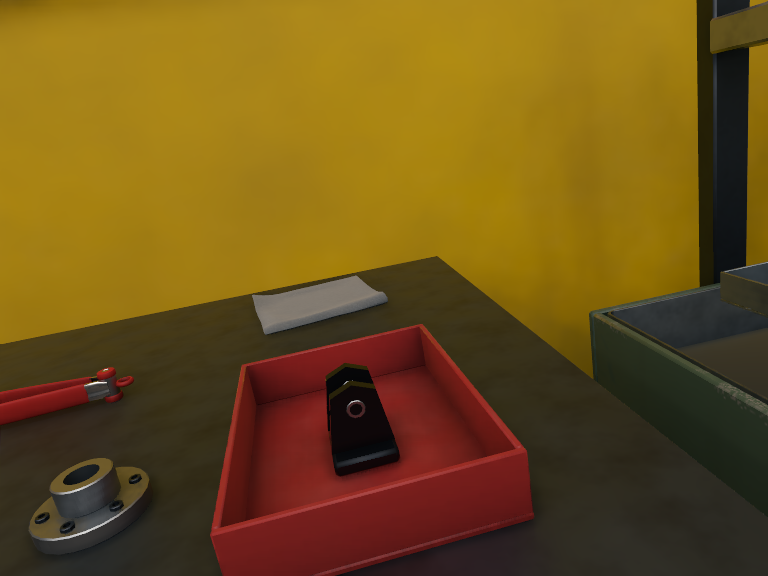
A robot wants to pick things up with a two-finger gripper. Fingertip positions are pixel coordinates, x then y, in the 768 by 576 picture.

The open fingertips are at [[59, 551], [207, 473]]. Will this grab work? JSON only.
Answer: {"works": false, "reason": "slips"}

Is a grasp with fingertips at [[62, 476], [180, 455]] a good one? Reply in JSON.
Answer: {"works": false, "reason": "misses"}

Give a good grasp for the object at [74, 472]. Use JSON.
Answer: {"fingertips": [[8, 548], [167, 472]]}

